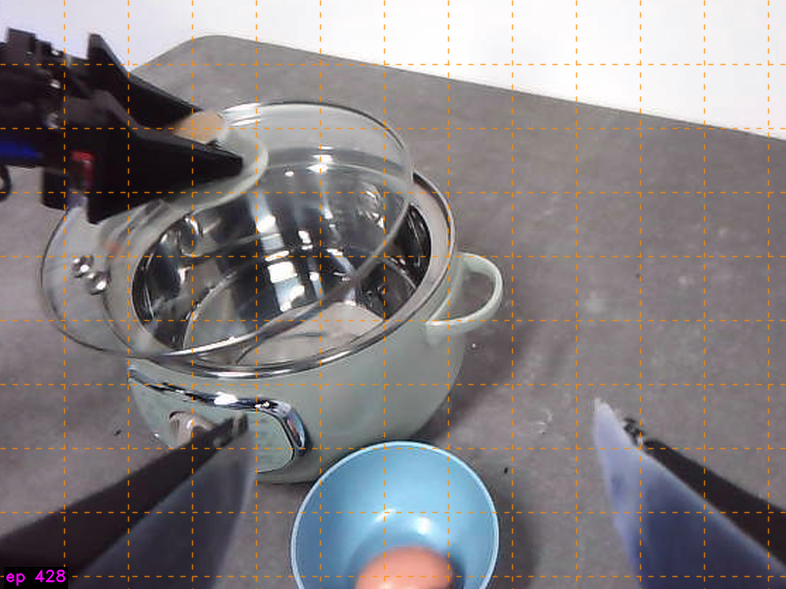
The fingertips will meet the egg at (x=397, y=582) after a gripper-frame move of 18 mm left, 208 mm down and 170 mm forward.
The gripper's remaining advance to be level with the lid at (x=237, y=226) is 366 mm.
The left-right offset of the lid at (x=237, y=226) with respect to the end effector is 148 mm left.
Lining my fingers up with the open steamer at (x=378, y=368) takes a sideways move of 30 mm left.
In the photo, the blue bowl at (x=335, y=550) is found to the left of the gripper.
